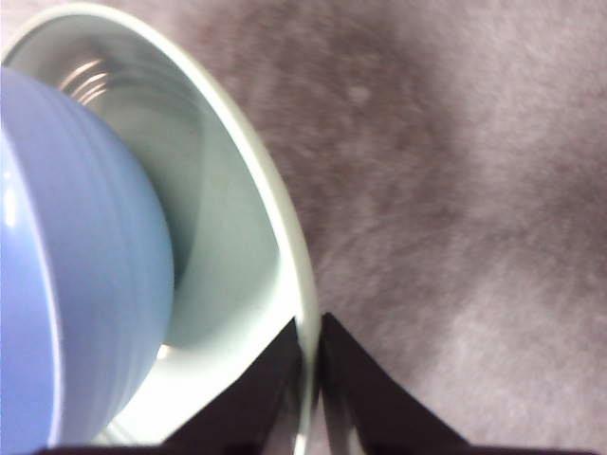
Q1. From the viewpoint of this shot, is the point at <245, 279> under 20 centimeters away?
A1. Yes

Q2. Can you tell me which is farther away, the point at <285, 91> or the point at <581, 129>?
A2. The point at <285, 91>

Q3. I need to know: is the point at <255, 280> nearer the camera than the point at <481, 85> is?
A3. No

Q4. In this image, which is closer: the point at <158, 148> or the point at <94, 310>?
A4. The point at <94, 310>

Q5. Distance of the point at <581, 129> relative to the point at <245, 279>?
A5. 11.8 centimeters

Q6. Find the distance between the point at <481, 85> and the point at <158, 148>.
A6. 12.2 centimeters

